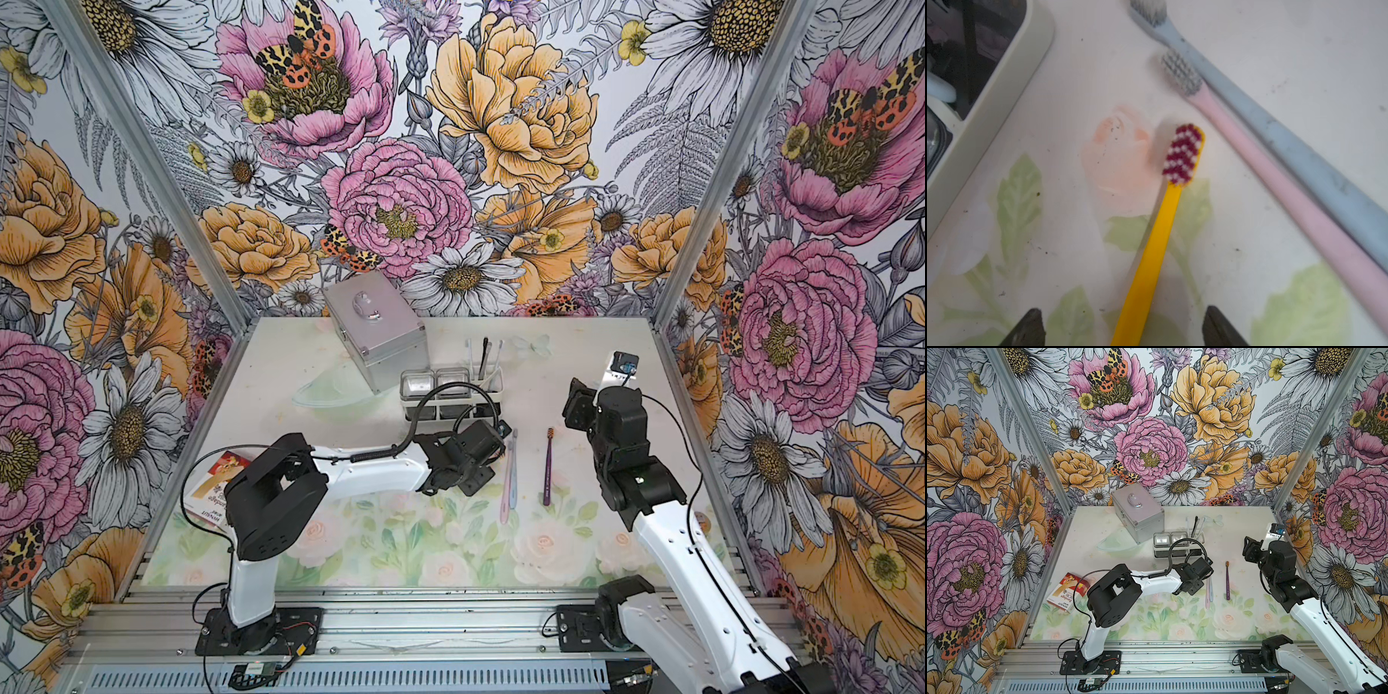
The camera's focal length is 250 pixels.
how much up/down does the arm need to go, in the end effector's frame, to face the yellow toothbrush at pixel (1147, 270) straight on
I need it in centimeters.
Up: 0.4 cm
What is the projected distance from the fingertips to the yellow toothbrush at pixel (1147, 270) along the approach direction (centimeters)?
2.1 cm
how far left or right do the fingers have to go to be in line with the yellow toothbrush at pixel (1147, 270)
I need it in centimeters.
Right: 1.0 cm
